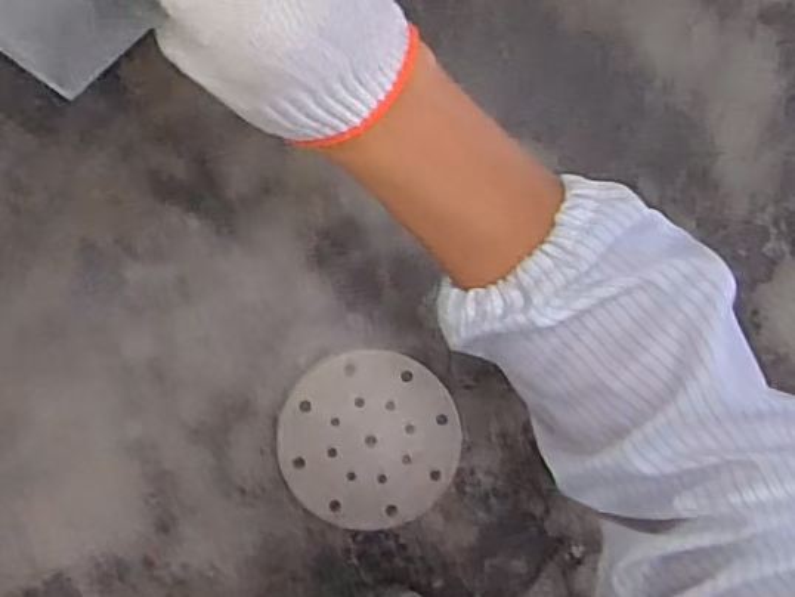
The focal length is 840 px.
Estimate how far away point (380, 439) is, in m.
0.681
